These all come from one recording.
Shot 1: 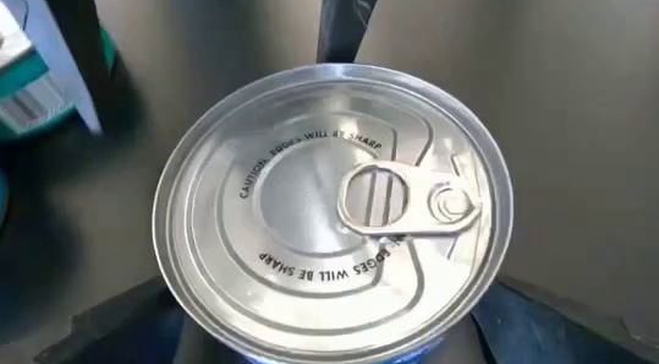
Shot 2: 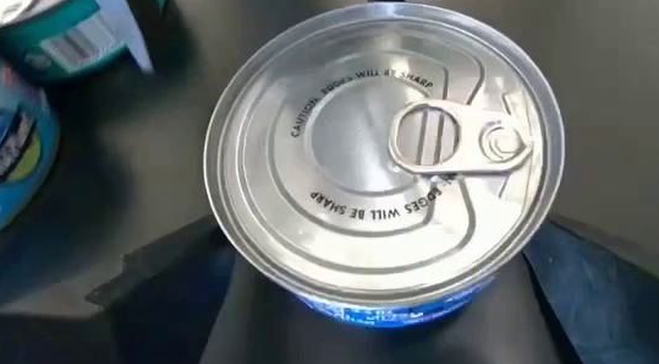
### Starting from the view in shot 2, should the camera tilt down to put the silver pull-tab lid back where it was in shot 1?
No

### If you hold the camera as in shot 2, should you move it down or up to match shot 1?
Up

